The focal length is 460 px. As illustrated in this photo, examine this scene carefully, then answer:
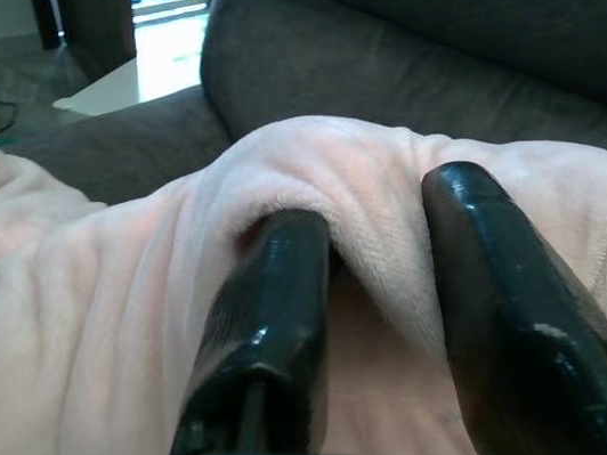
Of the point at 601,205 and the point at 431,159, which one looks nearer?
the point at 601,205

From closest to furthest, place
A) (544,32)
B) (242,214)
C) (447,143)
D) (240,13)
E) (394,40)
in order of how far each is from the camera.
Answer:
(242,214), (447,143), (544,32), (394,40), (240,13)

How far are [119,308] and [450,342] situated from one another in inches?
3.39

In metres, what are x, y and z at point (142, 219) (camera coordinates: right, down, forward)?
(-0.048, -0.003, 0.137)

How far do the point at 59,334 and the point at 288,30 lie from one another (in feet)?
1.751

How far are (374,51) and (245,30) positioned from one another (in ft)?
0.630

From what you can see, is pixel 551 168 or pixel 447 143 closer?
pixel 551 168

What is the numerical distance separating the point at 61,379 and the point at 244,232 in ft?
0.234

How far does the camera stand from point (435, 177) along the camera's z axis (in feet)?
0.292

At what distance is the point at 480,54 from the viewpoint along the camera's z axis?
476 mm

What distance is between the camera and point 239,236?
82mm

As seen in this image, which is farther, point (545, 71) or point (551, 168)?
point (545, 71)

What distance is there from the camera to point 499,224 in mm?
68

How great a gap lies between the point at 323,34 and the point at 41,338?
0.515 m

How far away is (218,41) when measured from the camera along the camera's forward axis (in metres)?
0.652

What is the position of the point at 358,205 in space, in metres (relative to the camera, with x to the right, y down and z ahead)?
(0.009, -0.004, 0.079)

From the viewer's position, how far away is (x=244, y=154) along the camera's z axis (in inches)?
3.78

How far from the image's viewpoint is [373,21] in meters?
0.529

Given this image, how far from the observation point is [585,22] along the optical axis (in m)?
0.401

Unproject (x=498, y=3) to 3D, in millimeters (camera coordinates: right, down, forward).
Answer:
(188, -216, 435)

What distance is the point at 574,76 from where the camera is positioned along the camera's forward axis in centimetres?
43.4

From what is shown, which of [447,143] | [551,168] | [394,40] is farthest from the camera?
[394,40]

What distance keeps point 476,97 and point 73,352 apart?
468 mm
